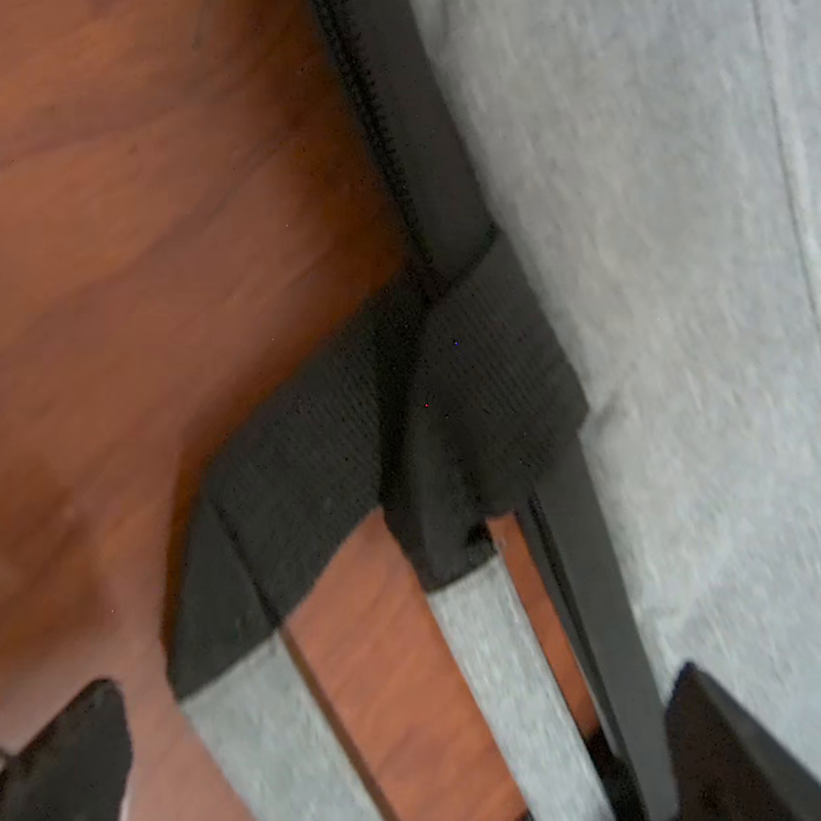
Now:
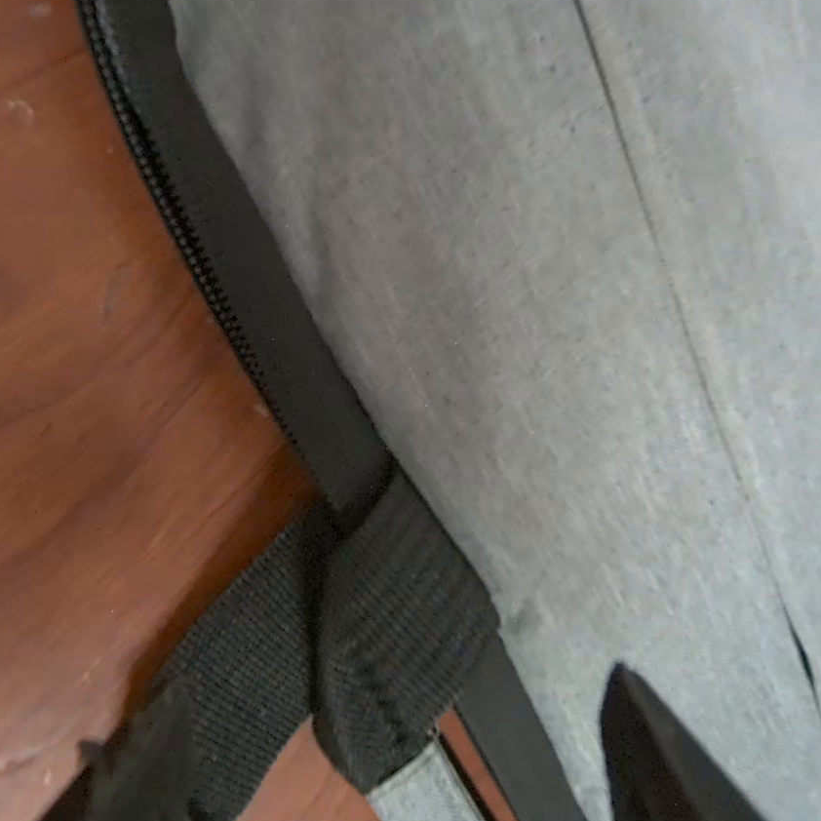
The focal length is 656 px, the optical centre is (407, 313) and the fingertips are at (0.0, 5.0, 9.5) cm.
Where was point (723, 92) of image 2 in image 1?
out of view
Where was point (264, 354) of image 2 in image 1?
[379, 73]
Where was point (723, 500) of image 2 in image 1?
[797, 329]
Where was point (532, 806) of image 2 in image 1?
[596, 619]
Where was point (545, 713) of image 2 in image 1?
[616, 522]
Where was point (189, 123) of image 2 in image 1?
out of view
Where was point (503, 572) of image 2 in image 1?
[595, 358]
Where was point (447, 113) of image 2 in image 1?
out of view
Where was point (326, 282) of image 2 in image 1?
[443, 11]
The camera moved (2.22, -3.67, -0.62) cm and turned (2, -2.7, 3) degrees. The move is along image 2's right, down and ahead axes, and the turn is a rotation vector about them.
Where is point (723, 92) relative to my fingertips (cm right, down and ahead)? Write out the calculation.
Match in image 1: out of view, so can't triangulate
Estimated depth ≈ 15.8 cm
Right of the camera ≈ 7.6 cm
Down from the camera ≈ -5.0 cm
From the fingertips = (right, down, depth) - fingertips = (7.6, -5.0, 15.8) - (0.0, 5.0, 9.5) = (7.6, -10.0, 6.3) cm
Between the fingers? no
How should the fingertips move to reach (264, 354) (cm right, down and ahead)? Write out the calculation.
Match in image 1: (379, 73)
Lens distortion: small
Corrected for the turn = (379, 73) rotated by (-2, 2.7, -3) degrees = (398, 100)
Parallax in y = 100 - 354 = -254 px
Pixels from centre = 100 - 313 = -213 px
Depth = (focal length · move down - pixels from centre · move ahead) / parallax = (656 · (-3.67) - (-213) · (-0.62)) / (-254) = (-2407.52 - 132.06) / (-254) = -2539.58 / (-254) = 10.0 cm
Right of the camera = (x - centre x) · depth / focal length = (264 - 407) · 10.0 / 656 = -2.2 cm
Down from the camera = (y - centre y) · depth / focal length = (354 - 313) · 10.0 / 656 = 0.6 cm
From the fingertips = (right, down, depth) - fingertips = (-2.2, 0.6, 10.0) - (0.0, 5.0, 9.5) = (-2.2, -4.4, 0.5) cm
Between the fingers? no
